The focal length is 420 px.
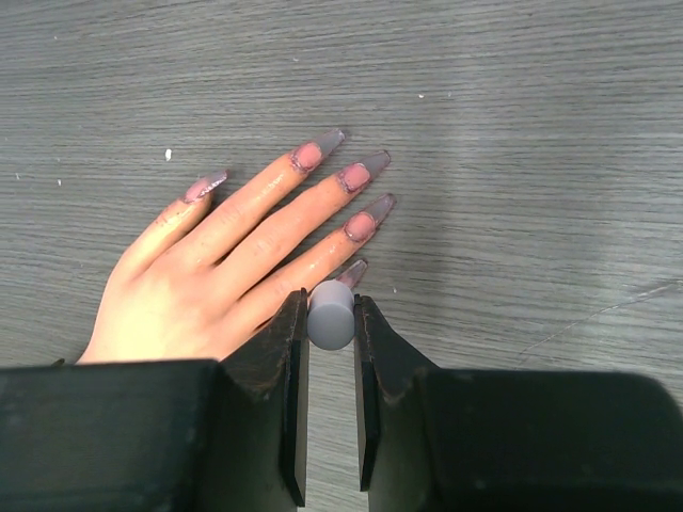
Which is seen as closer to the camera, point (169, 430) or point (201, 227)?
point (169, 430)

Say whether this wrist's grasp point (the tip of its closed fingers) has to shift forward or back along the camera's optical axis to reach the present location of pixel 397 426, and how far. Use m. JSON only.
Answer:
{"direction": "back", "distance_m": 0.103}

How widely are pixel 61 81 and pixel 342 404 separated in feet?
0.752

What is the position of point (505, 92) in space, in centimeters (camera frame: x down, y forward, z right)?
(-6.2, 15.7, 6.1)

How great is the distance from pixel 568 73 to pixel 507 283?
0.264 ft

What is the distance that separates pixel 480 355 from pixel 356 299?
0.070 metres

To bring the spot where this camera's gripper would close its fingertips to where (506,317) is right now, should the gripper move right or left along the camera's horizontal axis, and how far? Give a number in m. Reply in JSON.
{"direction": "right", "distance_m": 0.069}

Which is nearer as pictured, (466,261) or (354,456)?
(466,261)

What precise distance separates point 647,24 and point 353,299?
5.36 inches

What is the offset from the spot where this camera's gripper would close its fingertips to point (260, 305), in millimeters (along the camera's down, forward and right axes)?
(4, 31, -33)

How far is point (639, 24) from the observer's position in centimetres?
14.1

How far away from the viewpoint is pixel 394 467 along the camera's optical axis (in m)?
0.052

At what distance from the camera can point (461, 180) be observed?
0.548 ft

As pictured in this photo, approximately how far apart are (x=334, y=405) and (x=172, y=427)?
0.177 m

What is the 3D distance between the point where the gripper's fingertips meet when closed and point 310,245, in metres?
0.049

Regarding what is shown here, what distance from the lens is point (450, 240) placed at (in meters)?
0.171

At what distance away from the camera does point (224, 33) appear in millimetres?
192

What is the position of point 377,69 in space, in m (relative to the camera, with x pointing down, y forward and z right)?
(-0.076, 0.171, 0.014)

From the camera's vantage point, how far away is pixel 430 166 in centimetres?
17.0

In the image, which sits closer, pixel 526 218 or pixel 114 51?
pixel 526 218

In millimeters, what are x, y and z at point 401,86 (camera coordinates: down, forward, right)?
(-69, 169, 24)

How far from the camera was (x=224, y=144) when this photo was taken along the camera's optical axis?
0.200 meters

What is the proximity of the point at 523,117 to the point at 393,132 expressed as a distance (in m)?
0.050

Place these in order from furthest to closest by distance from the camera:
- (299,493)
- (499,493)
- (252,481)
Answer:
(299,493) > (252,481) > (499,493)

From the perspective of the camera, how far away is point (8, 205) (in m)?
0.255

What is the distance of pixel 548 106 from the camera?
15.3 cm

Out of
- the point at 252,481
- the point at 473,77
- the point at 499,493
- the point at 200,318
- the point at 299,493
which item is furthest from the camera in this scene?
the point at 200,318
